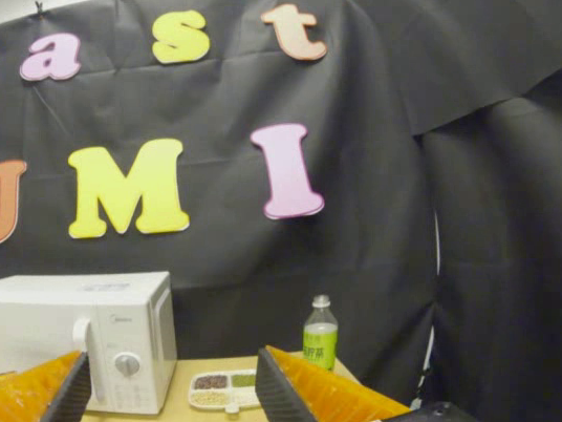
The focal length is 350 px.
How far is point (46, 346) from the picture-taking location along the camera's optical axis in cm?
40.5

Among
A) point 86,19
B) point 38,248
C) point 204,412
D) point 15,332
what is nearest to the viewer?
point 15,332

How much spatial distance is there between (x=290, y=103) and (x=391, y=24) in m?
0.528

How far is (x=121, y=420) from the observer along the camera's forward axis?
0.419 metres

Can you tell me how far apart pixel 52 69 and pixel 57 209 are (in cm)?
54.6

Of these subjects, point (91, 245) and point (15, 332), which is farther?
point (91, 245)

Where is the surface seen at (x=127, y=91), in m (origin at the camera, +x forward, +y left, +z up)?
(0.882, 0.434, 0.419)

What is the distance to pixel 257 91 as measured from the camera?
95.2 cm

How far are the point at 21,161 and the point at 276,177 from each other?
0.754m

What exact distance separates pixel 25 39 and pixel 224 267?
1123 mm

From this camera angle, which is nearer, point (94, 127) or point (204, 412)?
point (204, 412)

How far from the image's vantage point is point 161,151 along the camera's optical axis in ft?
2.917

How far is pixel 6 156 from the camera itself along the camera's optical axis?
744 mm

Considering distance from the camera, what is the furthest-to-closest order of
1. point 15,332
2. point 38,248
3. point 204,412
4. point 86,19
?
point 86,19 → point 38,248 → point 204,412 → point 15,332

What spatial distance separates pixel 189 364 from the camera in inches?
28.80

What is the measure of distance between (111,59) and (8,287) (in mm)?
842

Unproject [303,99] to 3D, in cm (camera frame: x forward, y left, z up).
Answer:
(98.0, -8.8, 37.7)

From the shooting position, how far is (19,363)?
0.389m

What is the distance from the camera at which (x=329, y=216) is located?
3.114 feet

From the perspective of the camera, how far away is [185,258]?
85.8cm

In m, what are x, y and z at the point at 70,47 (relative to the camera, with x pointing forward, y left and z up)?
(0.848, 0.643, 0.650)

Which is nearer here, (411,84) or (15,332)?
(15,332)

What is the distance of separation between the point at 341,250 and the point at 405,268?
0.711ft
